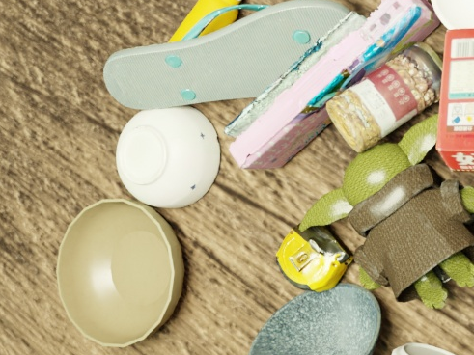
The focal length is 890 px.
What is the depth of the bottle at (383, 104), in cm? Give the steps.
Edge pixels: (337, 130), (439, 62)
Physical span ≈ 11.3 cm
Span in pixels = √((439 − 337)² + (130 − 62)²) = 123 px
Distance from the camera = focal length × physical span / span in pixels = 890 × 11.3 / 123 = 81.8 cm
